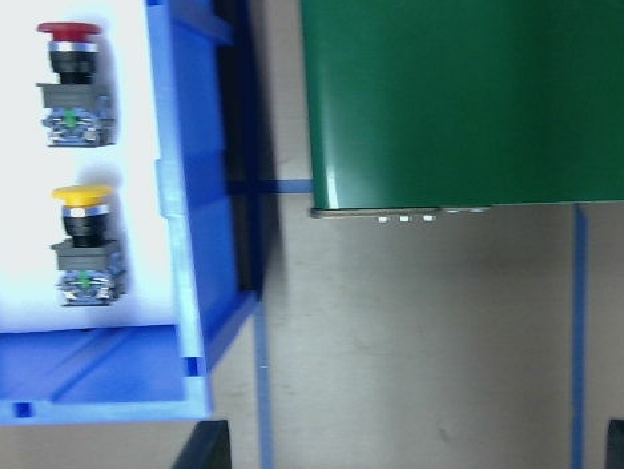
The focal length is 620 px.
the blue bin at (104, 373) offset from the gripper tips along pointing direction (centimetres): 20
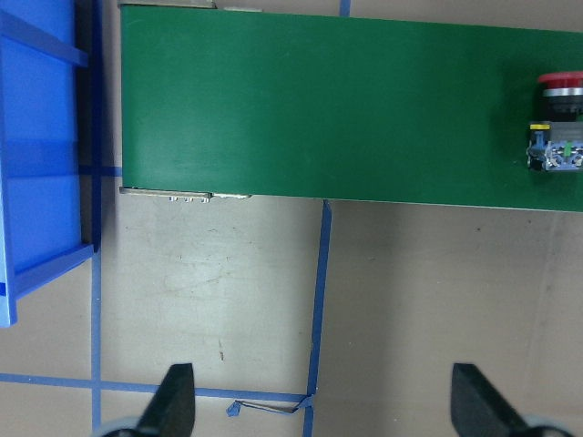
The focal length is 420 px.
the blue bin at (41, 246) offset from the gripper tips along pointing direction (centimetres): 21
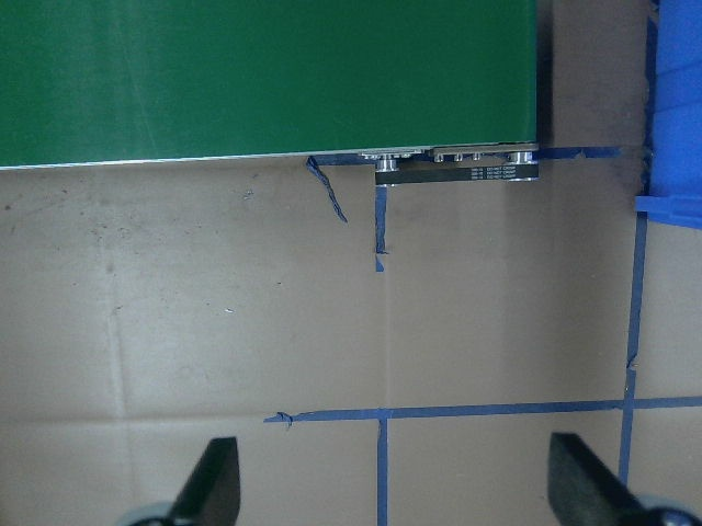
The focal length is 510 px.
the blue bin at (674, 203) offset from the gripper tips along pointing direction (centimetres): 26
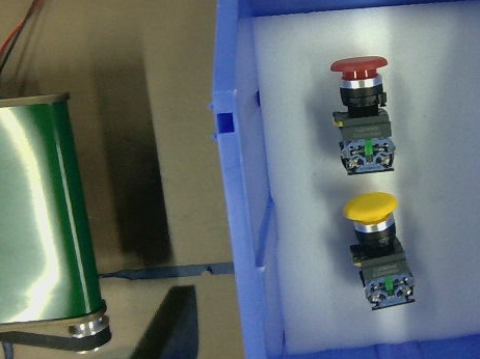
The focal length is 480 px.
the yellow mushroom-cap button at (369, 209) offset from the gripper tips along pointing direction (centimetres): 18
